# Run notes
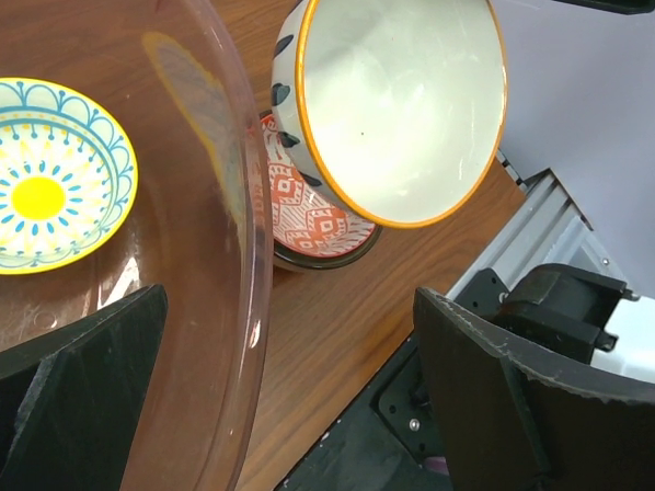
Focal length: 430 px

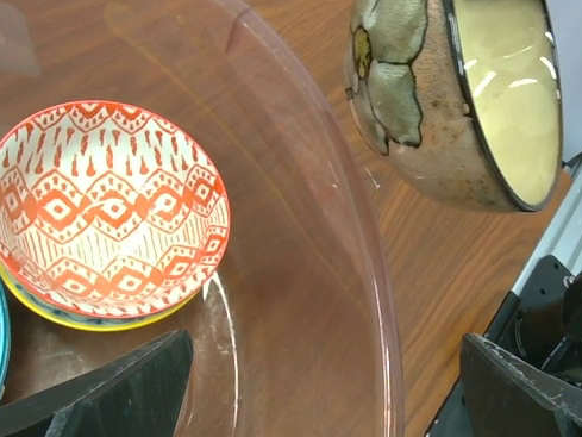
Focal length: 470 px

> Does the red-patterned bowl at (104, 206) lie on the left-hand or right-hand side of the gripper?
Left.
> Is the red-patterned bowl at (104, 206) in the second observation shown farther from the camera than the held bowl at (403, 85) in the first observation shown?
Yes.
